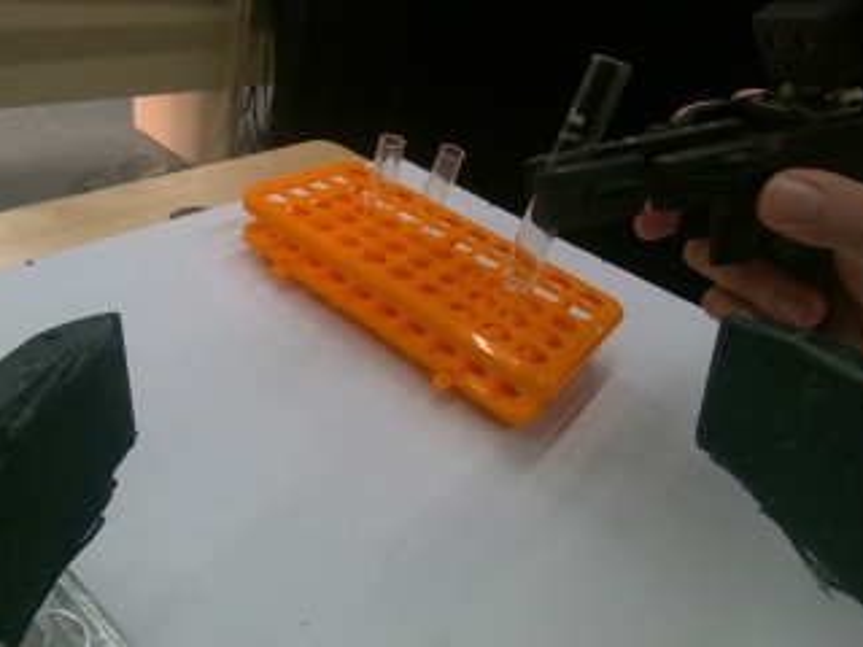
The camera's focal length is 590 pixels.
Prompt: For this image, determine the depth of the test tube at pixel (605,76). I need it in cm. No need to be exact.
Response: 22 centimetres.

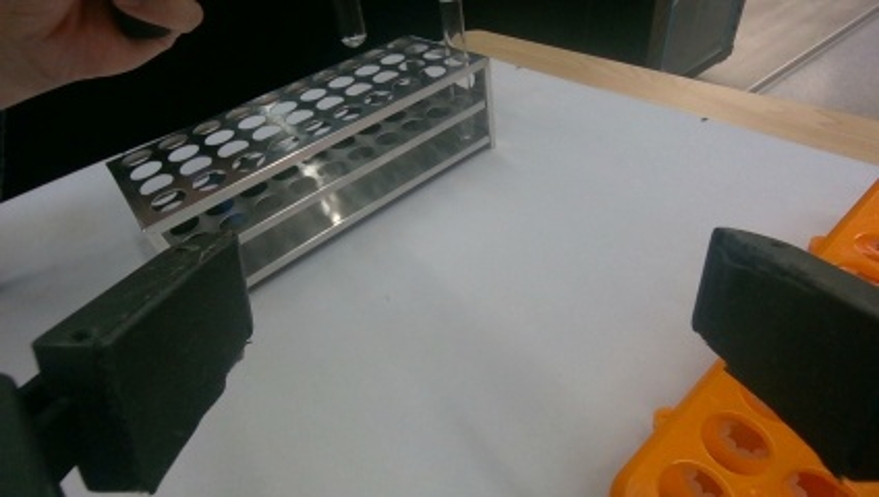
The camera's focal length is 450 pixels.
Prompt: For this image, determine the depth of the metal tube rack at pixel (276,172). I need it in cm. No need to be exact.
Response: 26 centimetres.

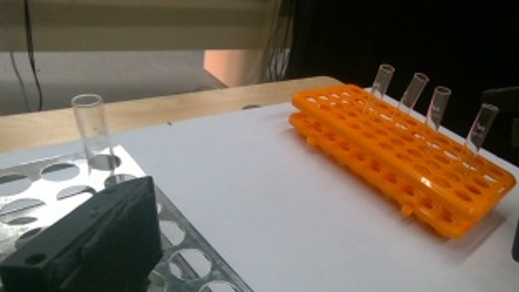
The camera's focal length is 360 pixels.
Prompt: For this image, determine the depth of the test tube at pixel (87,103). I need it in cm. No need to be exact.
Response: 19 centimetres.

